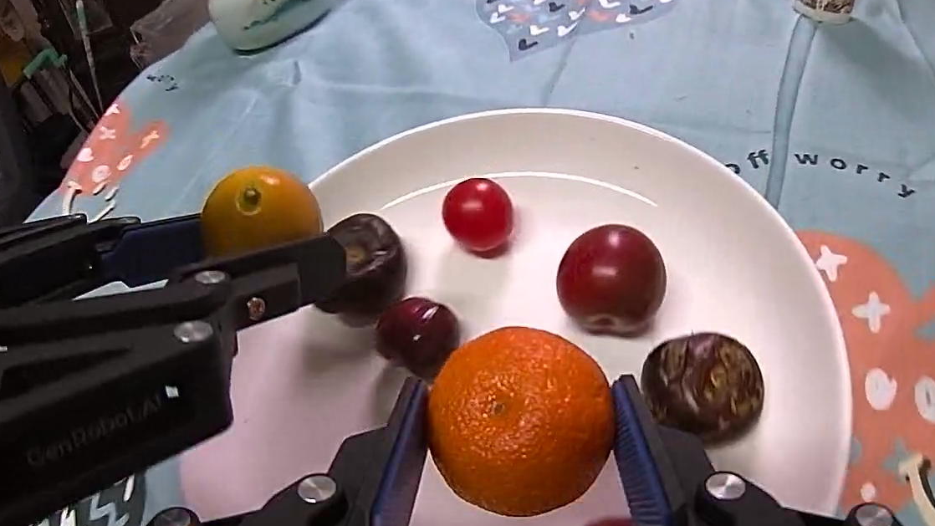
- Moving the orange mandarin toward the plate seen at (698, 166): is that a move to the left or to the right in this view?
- Right.
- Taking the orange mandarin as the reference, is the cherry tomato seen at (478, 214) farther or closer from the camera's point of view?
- Farther.
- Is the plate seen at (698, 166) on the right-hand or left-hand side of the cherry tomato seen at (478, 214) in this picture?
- Right.
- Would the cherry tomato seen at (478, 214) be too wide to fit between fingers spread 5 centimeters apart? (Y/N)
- N.
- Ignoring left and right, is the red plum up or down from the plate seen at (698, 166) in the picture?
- Down.
